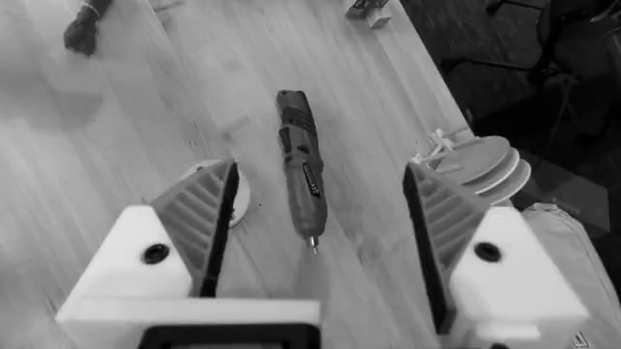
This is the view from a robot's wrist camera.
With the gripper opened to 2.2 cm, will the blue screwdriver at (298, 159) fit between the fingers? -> No
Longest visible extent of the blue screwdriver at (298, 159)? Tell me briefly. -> Best guess, 20.6 cm.
